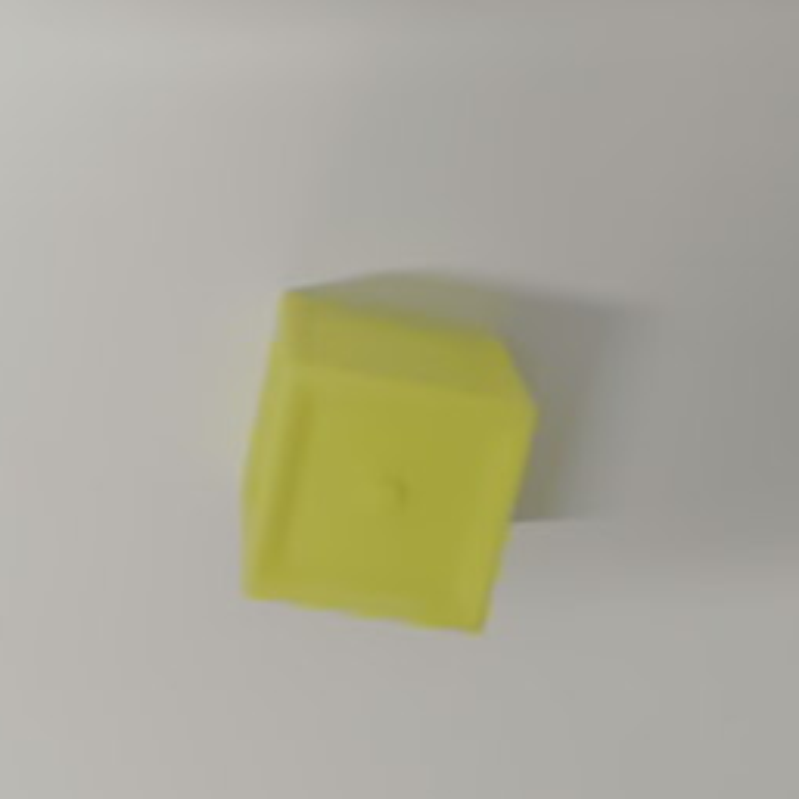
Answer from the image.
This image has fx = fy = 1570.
1. Please work out how wide the yellow cube is. A rough figure will do.
0.06 metres
2. Looking at this photo, what's the depth of the yellow cube? A rough figure will do.
0.33 metres
